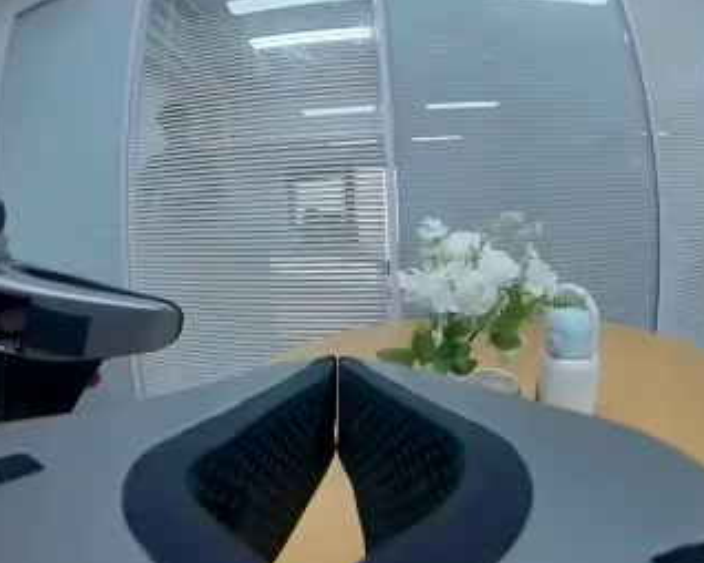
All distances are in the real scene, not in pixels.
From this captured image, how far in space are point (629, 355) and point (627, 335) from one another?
0.440 feet

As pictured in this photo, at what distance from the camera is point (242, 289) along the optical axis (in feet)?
4.050

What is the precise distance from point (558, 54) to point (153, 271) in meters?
1.831

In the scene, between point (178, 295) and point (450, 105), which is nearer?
point (450, 105)

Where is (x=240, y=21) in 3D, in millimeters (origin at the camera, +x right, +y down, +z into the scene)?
(-456, -1021, 1029)

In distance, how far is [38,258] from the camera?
1.311 m

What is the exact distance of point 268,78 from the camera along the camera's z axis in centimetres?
107.2

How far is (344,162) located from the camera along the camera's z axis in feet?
3.658

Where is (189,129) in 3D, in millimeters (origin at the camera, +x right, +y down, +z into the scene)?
(-648, -574, 1133)

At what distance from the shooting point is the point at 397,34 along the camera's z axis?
1.003m

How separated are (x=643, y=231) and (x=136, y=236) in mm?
2038

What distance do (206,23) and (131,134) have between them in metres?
0.574

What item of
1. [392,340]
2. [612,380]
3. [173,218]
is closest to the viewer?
[612,380]

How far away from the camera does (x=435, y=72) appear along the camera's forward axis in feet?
3.357

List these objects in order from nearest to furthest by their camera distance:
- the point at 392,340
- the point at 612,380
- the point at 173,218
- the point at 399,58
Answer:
the point at 612,380
the point at 392,340
the point at 399,58
the point at 173,218

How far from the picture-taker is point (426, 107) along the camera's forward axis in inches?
41.48

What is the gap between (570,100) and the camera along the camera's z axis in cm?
99.7

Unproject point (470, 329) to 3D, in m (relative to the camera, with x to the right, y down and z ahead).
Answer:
(0.123, 0.052, 0.346)

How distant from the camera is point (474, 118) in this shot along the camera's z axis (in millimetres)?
1047

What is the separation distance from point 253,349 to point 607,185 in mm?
1479

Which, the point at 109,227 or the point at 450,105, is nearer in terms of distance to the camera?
the point at 450,105

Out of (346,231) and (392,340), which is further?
(346,231)

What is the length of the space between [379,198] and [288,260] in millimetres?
395
